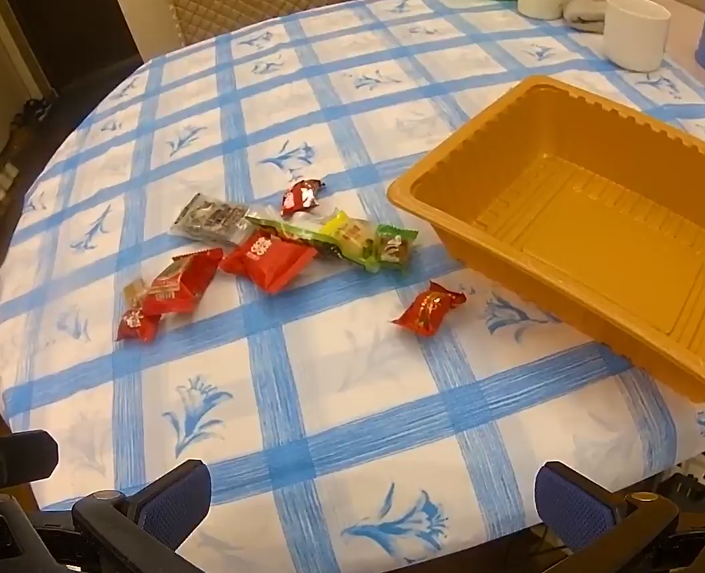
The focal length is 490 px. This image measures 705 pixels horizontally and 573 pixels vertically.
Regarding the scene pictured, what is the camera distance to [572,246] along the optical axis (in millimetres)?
353

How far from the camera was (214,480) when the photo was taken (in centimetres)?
28.5

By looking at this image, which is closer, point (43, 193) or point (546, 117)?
point (546, 117)

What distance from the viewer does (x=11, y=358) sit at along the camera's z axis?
0.385m

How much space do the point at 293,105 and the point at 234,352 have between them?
1.058ft

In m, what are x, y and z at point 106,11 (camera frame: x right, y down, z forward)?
(-1.502, -1.721, 2.459)

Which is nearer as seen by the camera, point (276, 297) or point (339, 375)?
point (339, 375)

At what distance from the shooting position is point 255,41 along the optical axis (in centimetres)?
70.0

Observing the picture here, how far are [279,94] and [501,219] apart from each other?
329mm

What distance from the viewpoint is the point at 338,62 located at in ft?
1.966

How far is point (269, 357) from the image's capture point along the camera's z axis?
0.337 m

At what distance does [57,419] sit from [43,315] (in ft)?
0.409

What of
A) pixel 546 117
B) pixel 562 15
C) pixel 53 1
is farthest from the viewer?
pixel 53 1

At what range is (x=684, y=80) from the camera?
49.8 cm

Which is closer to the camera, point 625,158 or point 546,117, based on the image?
point 625,158

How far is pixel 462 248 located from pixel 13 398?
39.1 cm

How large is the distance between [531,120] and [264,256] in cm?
25.5

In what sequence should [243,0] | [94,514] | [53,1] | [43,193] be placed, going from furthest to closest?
[53,1], [243,0], [43,193], [94,514]

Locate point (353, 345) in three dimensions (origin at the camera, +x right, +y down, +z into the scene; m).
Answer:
(0.001, 0.039, 0.331)

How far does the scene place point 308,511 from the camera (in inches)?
10.47

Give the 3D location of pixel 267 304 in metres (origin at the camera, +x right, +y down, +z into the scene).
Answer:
(-0.063, 0.013, 0.365)

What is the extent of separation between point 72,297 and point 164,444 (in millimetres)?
198

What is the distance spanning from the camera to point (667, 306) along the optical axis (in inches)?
12.02
